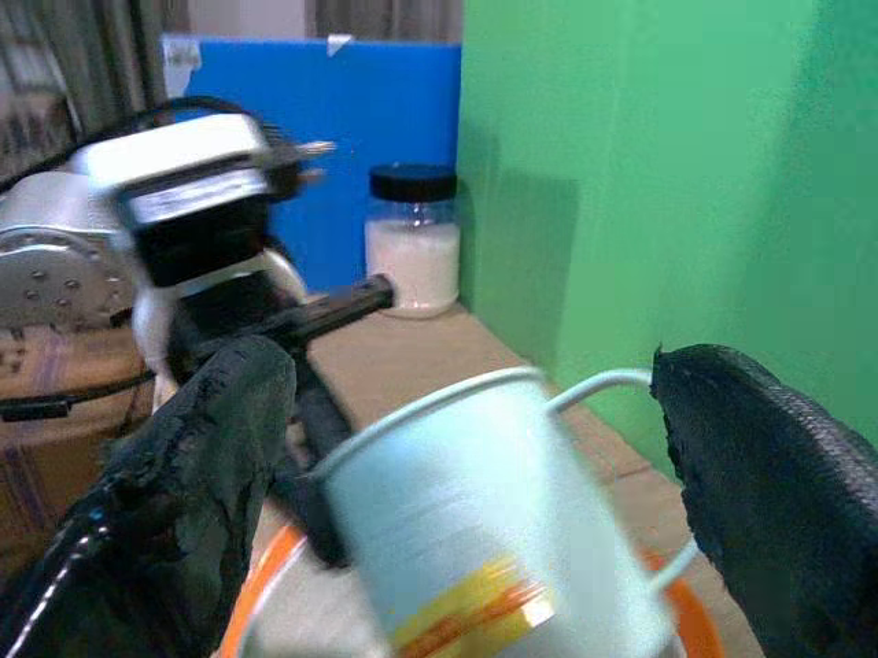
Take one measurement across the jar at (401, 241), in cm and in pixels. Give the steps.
Physical span ≈ 10.4 cm
Edge pixels: (366, 241), (458, 241)
Span in pixels = 458 − 366 = 92 px
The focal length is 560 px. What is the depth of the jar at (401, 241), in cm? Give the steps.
Distance = focal length × physical span / span in pixels = 560 × 10.4 / 92 = 63.3 cm
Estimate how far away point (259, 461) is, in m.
0.085
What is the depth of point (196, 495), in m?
0.065
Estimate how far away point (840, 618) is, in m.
0.064
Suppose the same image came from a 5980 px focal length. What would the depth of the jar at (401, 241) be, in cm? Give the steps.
Distance = focal length × physical span / span in pixels = 5980 × 10.4 / 92 = 676.0 cm
